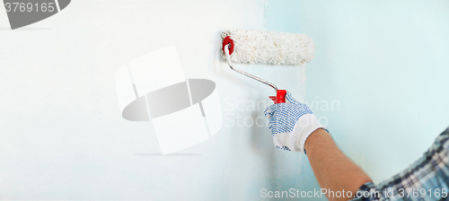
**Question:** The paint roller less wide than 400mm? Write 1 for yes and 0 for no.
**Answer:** 1

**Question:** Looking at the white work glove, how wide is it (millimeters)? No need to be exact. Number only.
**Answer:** 107

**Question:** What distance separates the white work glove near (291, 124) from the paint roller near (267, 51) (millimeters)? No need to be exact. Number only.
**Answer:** 196

